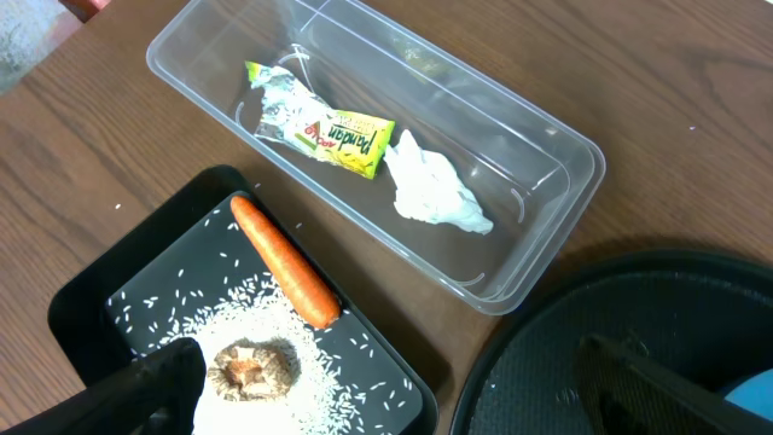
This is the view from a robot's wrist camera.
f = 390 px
Prompt: From the tips of the fingers, how far forward along the approach axis is the shallow black tray at 89,337, in mm? Just the number.
Response: 176

Prompt: What distance along the pointing axis separates the jaws from the white tissue, in mm? Just the number.
Response: 220

Prompt: How far must you still advance to be level with the carrot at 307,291, in mm? Just the number.
Response: 184

Prompt: How far to the left or right of where the gripper is pointing is the shallow black tray at 89,337, in mm? Just the number. Positive means right.
Response: -250

Prompt: Relative to the gripper, is the white tissue on the left?
Response: No.

Prompt: How far is the carrot displaced sideways from the gripper fingers, in mm? Just the number. Positive means right.
Response: -65

